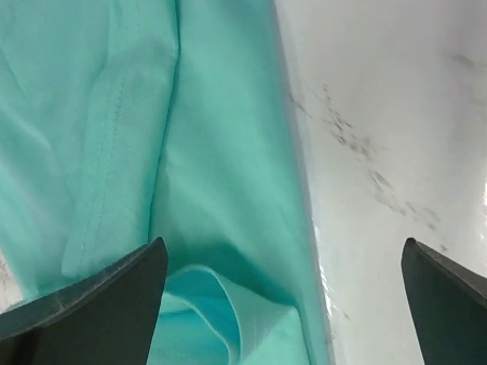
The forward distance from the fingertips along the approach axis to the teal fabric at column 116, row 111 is 3in.
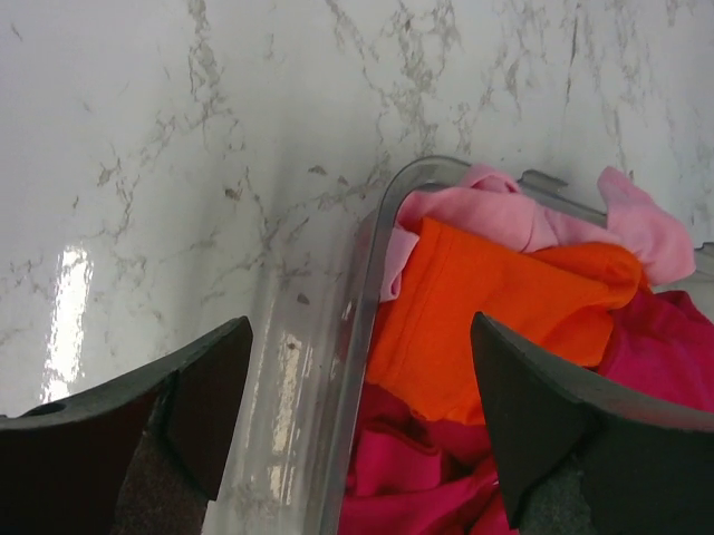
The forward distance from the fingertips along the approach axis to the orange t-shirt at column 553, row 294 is 3in.
